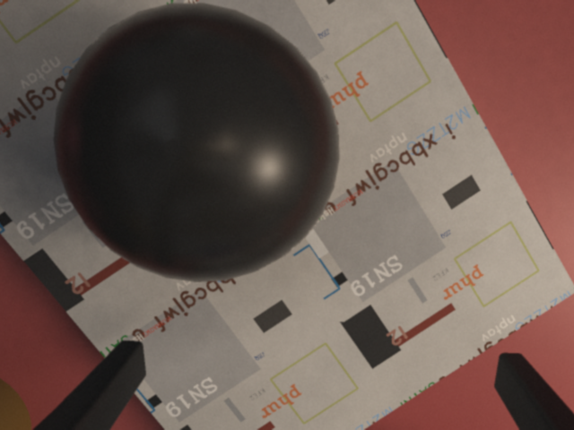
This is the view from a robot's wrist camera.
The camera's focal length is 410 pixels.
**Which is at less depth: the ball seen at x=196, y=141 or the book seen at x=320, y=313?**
Between the ball seen at x=196, y=141 and the book seen at x=320, y=313, the lens is nearest to the ball.

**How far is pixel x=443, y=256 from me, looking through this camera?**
The z-distance from the camera to pixel x=443, y=256 is 145 mm.

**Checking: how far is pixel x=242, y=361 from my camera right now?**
The distance between the camera and pixel x=242, y=361 comes out to 151 mm.

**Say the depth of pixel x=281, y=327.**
Seen from the camera, pixel x=281, y=327 lies at a depth of 149 mm.

